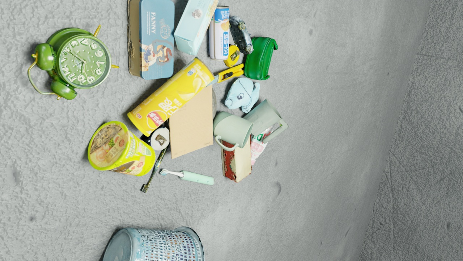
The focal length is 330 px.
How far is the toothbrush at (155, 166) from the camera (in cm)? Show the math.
Edges: (169, 143), (143, 192)
Physical span across the line of sight ≈ 14.7 cm
Apparent span = sqrt((169 - 143)^2 + (192 - 143)^2) = 55 px
Distance from the camera = focal length * physical span / apparent span = 330 * 14.7 / 55 = 88.2 cm
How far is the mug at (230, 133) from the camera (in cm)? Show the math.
Edges: (213, 124), (249, 137)
Physical span across the line of sight ≈ 11.4 cm
Apparent span = sqrt((249 - 213)^2 + (137 - 124)^2) = 38 px
Distance from the camera = focal length * physical span / apparent span = 330 * 11.4 / 38 = 99.0 cm
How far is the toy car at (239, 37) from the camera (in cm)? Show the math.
Edges: (234, 15), (247, 54)
Physical span across the line of sight ≈ 11.6 cm
Apparent span = sqrt((247 - 234)^2 + (54 - 15)^2) = 41 px
Distance from the camera = focal length * physical span / apparent span = 330 * 11.6 / 41 = 93.4 cm
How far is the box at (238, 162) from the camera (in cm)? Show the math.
Edges: (250, 136), (235, 182)
Physical span across the line of sight ≈ 15.9 cm
Apparent span = sqrt((250 - 235)^2 + (182 - 136)^2) = 48 px
Distance from the camera = focal length * physical span / apparent span = 330 * 15.9 / 48 = 109.3 cm
